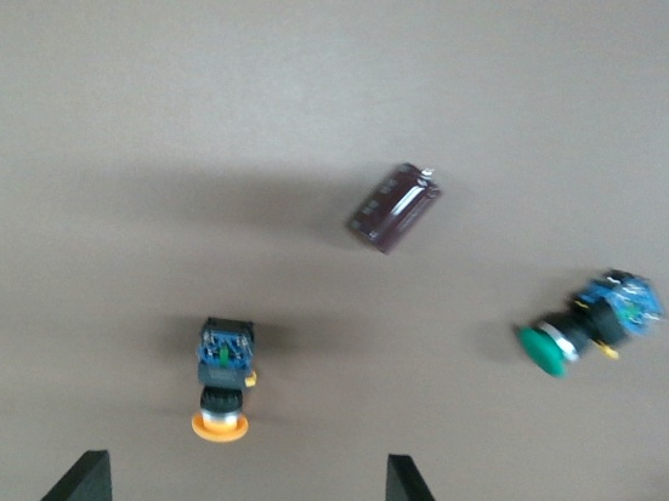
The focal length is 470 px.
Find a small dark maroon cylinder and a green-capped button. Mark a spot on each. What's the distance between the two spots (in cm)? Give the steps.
Small dark maroon cylinder: at (392, 209), depth ≈ 28.0 cm
Green-capped button: at (584, 320), depth ≈ 30.4 cm
Offset across the image ≈ 14.8 cm
Depth offset = 30.4 - 28.0 = 2.4 cm
Distance = √(offset across the image² + depth offset²) = √(14.8² + 2.4²) = 15.0 cm
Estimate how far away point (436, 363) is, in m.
0.336
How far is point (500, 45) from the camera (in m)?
0.276
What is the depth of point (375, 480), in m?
0.366
